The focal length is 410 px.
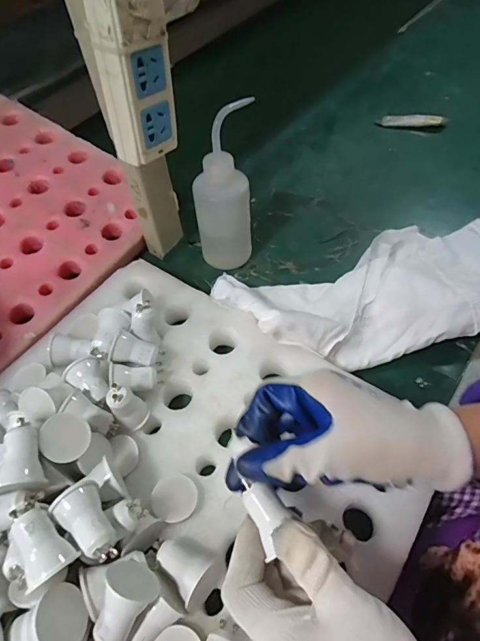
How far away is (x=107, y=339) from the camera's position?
14.95 inches

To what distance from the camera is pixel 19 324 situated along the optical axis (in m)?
0.435

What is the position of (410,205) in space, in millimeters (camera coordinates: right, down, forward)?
(235, -158, 567)

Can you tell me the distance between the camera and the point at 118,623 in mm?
247

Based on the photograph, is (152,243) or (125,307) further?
(152,243)

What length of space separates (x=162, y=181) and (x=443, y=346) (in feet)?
1.136

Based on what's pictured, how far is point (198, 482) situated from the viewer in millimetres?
330

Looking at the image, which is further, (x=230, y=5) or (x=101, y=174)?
(x=230, y=5)

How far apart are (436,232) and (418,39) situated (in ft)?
1.883

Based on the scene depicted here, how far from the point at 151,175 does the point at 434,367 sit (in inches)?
13.80

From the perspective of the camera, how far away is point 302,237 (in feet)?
1.760

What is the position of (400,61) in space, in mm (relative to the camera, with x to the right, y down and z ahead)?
(319, -515, 817)

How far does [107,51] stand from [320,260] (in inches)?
12.26

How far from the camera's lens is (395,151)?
2.107ft

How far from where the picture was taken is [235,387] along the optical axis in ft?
1.241

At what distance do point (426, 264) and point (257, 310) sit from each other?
0.690 feet

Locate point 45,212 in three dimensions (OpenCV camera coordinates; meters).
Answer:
(-0.239, -0.133, 0.506)

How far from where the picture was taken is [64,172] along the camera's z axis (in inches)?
21.23

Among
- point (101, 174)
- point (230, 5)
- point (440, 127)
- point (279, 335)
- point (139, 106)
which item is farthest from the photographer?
point (230, 5)

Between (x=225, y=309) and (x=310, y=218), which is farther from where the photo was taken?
(x=310, y=218)

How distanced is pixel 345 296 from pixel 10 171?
0.444m

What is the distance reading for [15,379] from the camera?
390mm

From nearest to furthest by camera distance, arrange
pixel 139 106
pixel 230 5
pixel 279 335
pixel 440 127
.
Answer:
pixel 139 106, pixel 279 335, pixel 440 127, pixel 230 5
